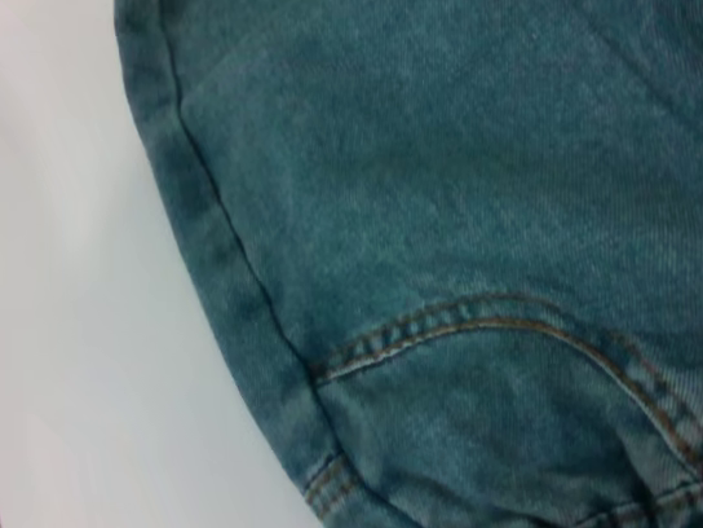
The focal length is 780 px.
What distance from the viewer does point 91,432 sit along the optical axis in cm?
26.2

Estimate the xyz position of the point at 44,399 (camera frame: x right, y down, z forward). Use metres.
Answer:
(-0.104, 0.046, 0.272)

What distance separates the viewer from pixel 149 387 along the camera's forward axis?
258 millimetres

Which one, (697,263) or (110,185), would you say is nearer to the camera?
(697,263)

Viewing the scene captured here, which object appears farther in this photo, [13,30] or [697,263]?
[13,30]

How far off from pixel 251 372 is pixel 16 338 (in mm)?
95

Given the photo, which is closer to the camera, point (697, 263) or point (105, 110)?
point (697, 263)

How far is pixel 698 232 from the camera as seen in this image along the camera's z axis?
201mm

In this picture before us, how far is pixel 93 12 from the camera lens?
0.993ft

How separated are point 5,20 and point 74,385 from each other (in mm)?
152

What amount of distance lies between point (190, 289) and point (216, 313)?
0.015m

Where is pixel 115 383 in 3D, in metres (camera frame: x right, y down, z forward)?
(-0.078, 0.040, 0.263)

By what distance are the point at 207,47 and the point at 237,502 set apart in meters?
0.153

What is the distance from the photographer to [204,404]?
0.250m

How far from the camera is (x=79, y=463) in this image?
0.856 feet

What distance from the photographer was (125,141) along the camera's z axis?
28.4cm

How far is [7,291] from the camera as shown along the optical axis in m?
0.288

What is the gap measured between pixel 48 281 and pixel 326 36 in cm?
13.0

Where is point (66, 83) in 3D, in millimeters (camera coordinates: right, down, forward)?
(-107, -68, 300)

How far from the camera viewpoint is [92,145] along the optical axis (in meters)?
0.289

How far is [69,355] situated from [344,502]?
0.113 m
